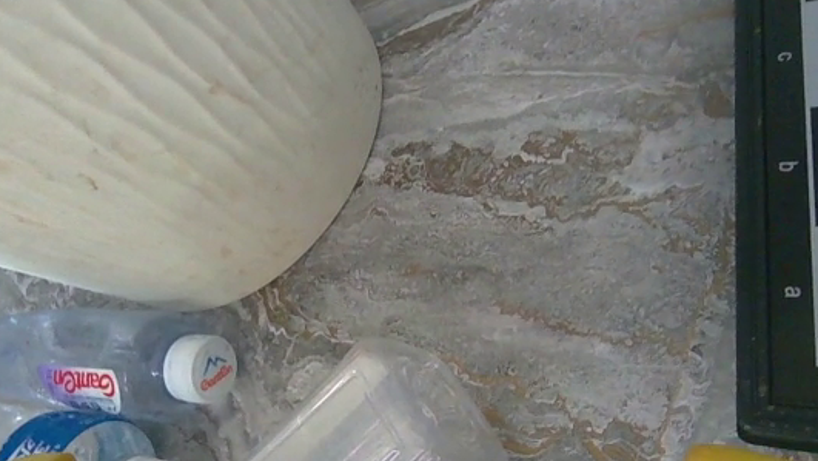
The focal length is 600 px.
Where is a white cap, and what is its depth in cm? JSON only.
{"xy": [201, 360], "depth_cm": 27.7}
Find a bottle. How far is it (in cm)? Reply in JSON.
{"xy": [382, 455], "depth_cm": 18.9}
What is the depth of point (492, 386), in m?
0.243
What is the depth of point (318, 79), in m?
0.270
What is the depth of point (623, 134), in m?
0.253
